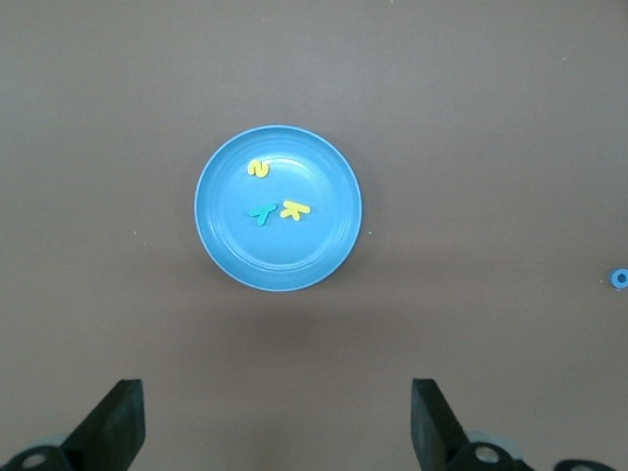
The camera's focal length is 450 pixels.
the blue plate at (276, 195) depth (from camera) (m):
0.550
offset from gripper axis to the blue plate at (276, 195) (m):
0.028 to the left, 0.055 up
